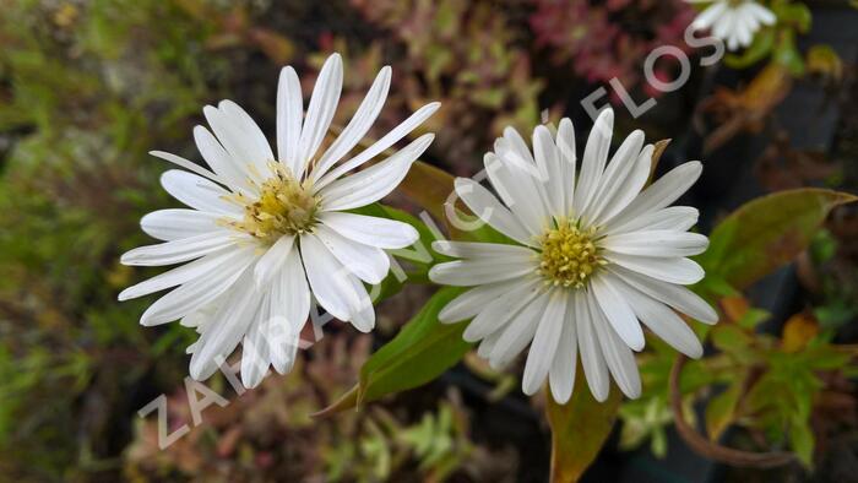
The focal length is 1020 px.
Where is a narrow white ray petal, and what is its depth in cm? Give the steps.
Position in the image: (375, 146)
Endpoints: (315, 185), (440, 104)
Span in pixels = √((440 - 315)² + (185 - 104)²) = 149 px
Actual span ≈ 1.5 cm
Depth = focal length · actual span / span in pixels = 1020 · 1.5 / 149 = 10.3 cm
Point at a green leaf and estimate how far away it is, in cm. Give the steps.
Position in the image: (408, 356)
Endpoints: (318, 416), (462, 291)
Span in pixels = √((462 - 318)² + (416 - 291)²) = 191 px
Actual span ≈ 2.1 cm
Depth = focal length · actual span / span in pixels = 1020 · 2.1 / 191 = 11.2 cm
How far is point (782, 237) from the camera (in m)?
0.131
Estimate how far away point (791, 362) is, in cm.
14.8
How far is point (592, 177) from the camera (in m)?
0.107
